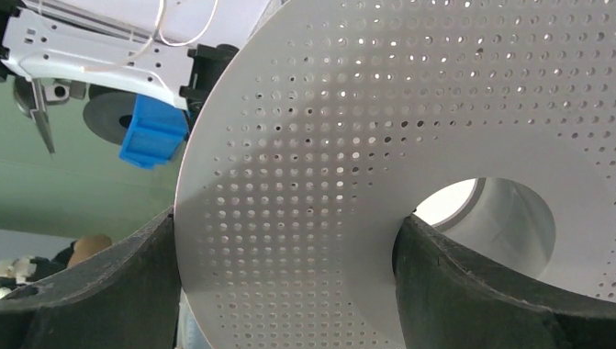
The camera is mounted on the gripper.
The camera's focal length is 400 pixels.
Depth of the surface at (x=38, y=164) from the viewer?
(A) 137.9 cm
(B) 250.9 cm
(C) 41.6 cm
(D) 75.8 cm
(A)
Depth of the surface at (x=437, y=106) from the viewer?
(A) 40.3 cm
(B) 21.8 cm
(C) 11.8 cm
(C)
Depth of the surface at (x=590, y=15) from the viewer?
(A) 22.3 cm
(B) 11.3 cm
(B)
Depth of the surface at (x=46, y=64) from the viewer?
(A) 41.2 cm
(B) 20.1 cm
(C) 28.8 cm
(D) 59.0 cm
(A)
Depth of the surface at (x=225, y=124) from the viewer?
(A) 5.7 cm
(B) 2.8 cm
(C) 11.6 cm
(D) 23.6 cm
(C)
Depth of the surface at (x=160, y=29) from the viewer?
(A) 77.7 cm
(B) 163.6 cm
(A)
